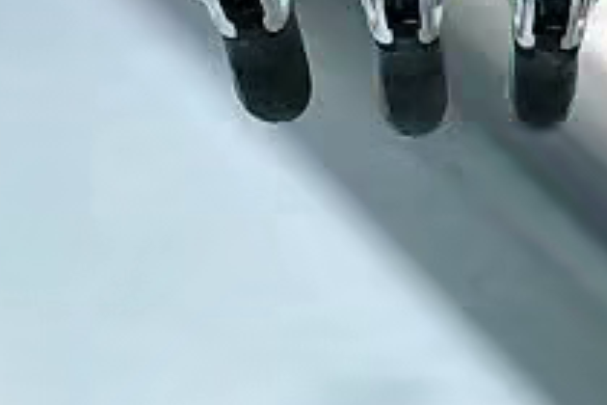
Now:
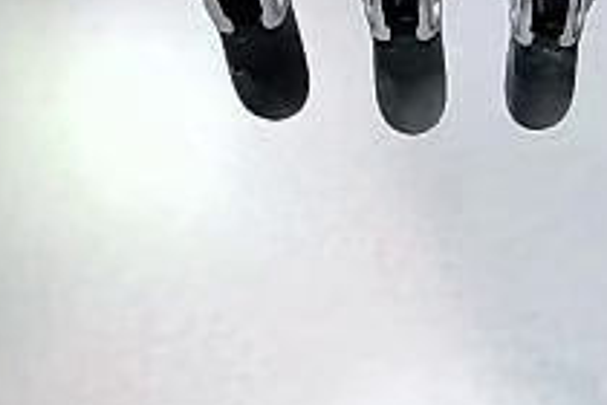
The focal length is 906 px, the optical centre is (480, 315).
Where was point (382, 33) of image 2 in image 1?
on the gripper
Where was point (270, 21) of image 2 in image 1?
on the gripper
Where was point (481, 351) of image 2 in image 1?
out of view
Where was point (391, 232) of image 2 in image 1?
out of view
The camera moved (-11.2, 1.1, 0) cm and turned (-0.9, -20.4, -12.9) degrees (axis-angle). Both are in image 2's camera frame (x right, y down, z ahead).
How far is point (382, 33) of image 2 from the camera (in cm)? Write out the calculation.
Match in image 1: it moves with the camera, so can't triangulate
Depth by eye ≈ 16.6 cm
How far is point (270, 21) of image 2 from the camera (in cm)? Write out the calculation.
Match in image 1: it moves with the camera, so can't triangulate
Depth by eye ≈ 14.9 cm
